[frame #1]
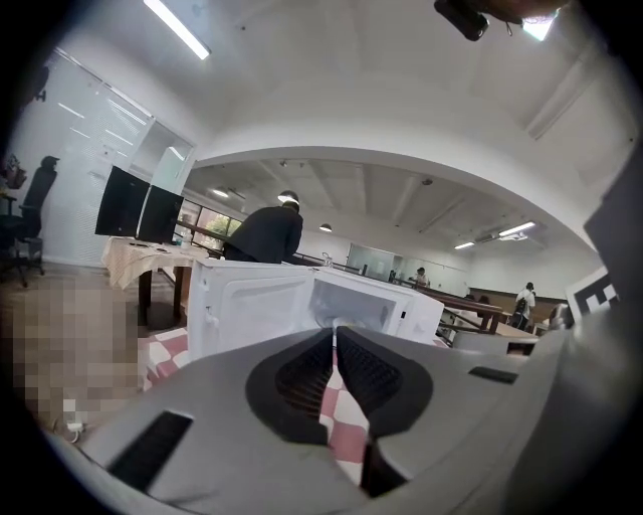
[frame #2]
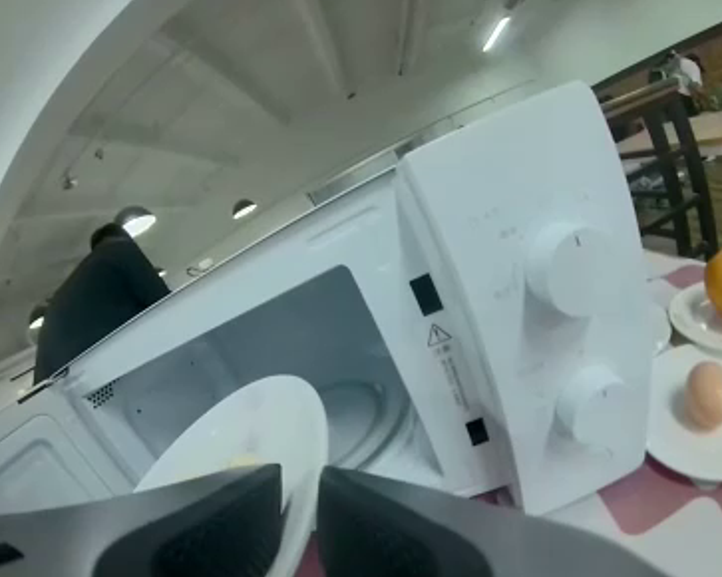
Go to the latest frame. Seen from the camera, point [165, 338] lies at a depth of 0.17 meters.
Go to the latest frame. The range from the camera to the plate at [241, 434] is 0.15 meters.
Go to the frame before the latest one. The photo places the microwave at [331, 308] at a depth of 0.73 meters.
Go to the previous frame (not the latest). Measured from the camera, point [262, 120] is 1.71 meters away.
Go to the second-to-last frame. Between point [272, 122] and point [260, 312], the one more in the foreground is point [260, 312].
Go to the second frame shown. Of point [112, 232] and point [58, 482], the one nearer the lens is point [58, 482].
